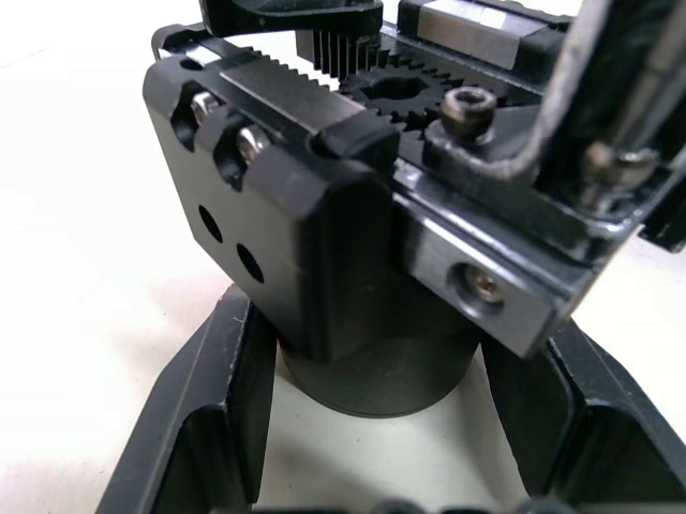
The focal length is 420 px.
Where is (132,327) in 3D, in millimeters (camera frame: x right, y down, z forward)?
(-52, 18, 103)

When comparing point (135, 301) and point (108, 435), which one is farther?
point (135, 301)

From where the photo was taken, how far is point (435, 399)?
0.295 feet

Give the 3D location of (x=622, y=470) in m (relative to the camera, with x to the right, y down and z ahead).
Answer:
(0.039, 0.030, 0.058)

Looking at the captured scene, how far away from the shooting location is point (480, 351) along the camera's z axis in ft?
0.324

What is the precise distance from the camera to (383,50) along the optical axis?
2.78 inches

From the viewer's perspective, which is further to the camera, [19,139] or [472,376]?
[19,139]

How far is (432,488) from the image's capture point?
0.080 m

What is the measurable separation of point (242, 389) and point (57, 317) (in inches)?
2.80

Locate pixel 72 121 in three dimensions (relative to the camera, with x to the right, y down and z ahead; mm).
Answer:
(-110, -54, 170)

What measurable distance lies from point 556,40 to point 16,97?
21.9 centimetres

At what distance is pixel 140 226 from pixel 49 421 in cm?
5.9

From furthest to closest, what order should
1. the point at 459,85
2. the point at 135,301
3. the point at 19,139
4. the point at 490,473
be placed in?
the point at 19,139 → the point at 135,301 → the point at 490,473 → the point at 459,85

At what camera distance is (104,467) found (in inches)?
3.22

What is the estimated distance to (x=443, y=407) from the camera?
0.091 metres

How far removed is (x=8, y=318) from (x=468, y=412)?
0.113 m

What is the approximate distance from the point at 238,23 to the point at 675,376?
119mm

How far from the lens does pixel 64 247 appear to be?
12.1 centimetres

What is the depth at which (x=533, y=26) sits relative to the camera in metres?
0.062

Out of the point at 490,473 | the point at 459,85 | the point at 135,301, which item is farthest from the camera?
the point at 135,301

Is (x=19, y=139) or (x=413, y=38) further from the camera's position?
(x=19, y=139)

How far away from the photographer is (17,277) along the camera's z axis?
0.113 meters

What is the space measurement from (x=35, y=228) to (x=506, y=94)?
0.444 feet
